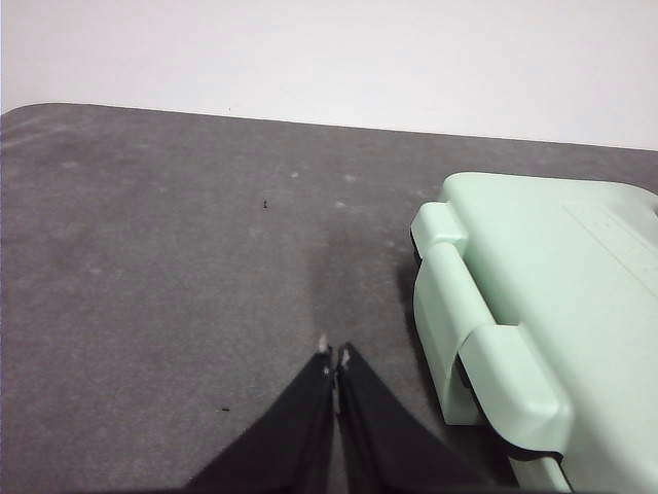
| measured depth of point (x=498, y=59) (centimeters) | 67 |
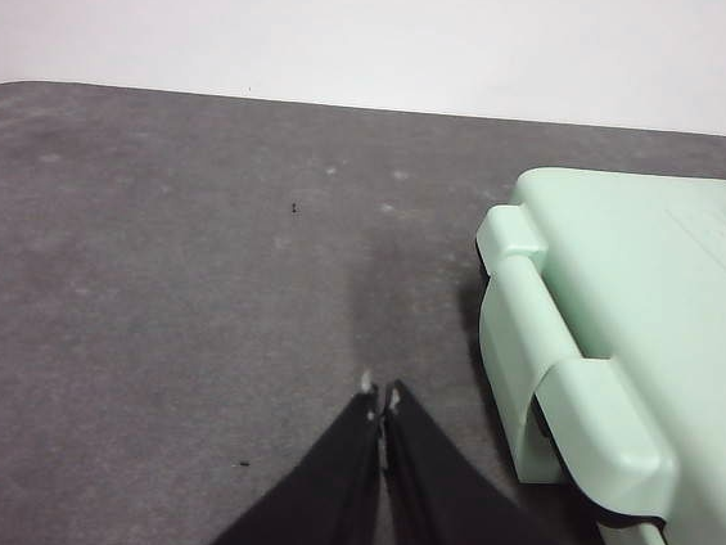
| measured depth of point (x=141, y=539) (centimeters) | 23 |
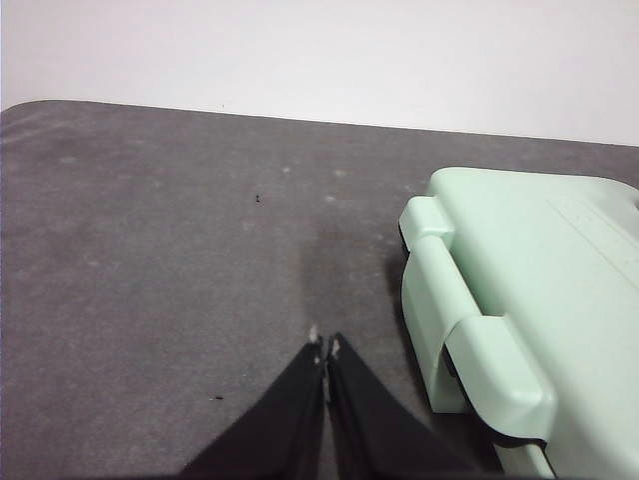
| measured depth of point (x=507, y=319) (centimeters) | 21 |
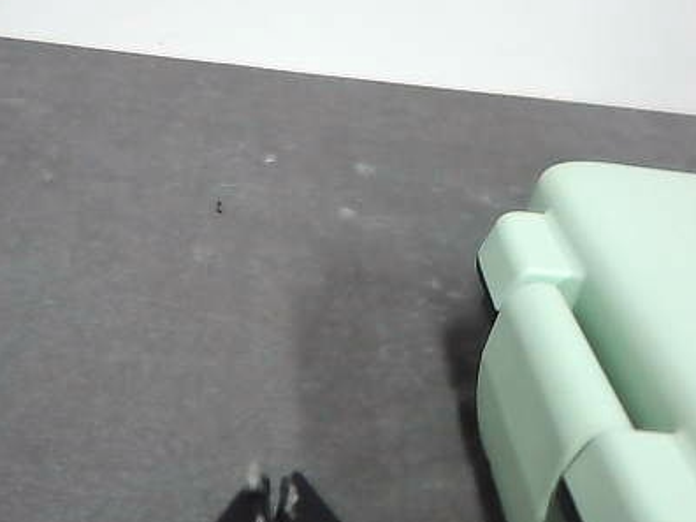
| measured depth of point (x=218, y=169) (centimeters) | 51 |
